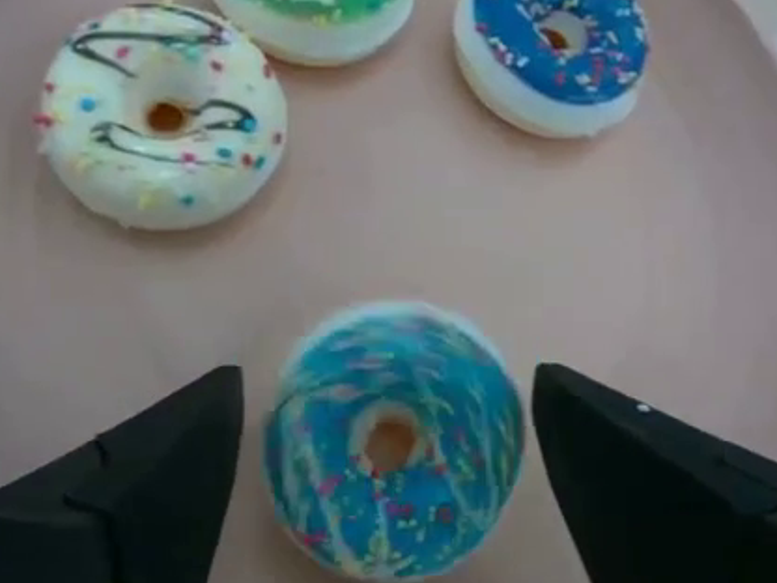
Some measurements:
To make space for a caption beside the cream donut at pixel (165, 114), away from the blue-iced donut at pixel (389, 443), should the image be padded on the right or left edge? left
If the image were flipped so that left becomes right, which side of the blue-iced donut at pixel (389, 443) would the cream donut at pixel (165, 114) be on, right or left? right
